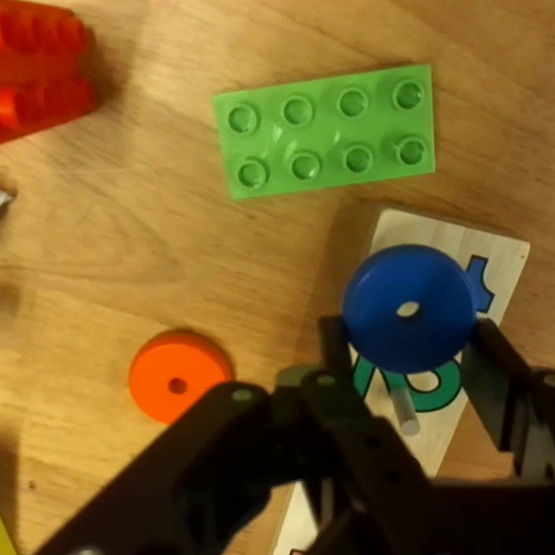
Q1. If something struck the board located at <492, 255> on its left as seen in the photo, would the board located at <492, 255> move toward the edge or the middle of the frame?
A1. the edge

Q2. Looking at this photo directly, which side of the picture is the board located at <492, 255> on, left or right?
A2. right

